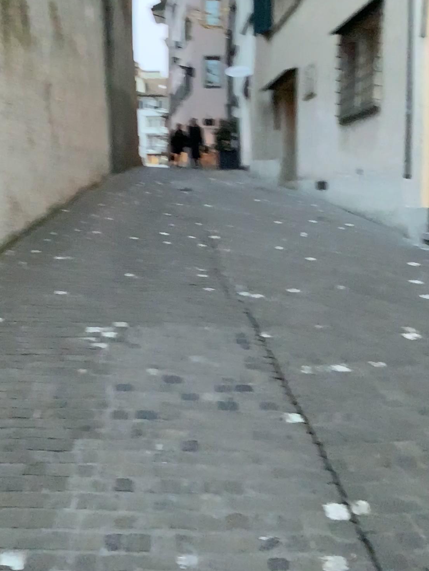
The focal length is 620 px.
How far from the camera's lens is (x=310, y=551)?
2225 mm

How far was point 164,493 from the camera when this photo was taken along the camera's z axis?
8.20ft

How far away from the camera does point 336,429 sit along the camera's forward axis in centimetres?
311

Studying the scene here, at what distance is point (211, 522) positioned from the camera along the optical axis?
234 centimetres

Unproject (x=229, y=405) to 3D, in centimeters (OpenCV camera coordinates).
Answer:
(8, 63, 332)

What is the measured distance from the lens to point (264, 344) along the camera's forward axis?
4.22m

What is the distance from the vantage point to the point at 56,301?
4847 millimetres

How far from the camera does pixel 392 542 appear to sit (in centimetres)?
228

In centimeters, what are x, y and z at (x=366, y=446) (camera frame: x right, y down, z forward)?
(70, 75, 294)

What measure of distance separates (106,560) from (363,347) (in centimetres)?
251

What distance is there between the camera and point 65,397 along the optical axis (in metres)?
3.29

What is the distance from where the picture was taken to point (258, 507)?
245 cm

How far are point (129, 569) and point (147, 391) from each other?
1.41 m

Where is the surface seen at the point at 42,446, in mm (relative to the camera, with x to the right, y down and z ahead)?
(-759, 709, 2784)
